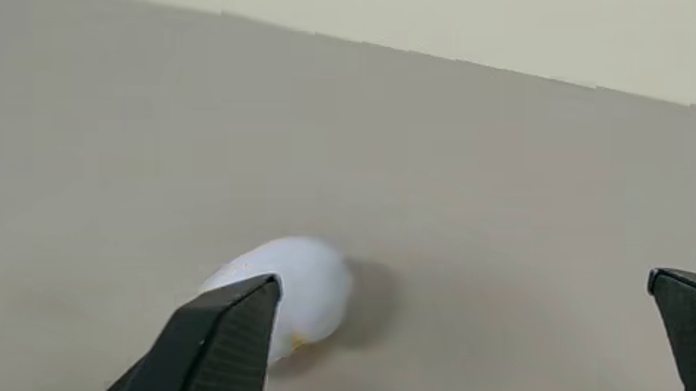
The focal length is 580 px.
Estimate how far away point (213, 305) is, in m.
0.08
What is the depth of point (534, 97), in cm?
35.5
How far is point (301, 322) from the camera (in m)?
0.23
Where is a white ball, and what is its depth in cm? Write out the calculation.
Position in the image: (312, 273)
Opposite edges: (251, 251), (329, 334)
Size in the image = √((329 − 251)² + (334 − 251)²) = 114 px
True size ≈ 4.9 cm
Depth = focal length × true size ÷ size in the image = 580 × 4.9 ÷ 114 = 24.9 cm
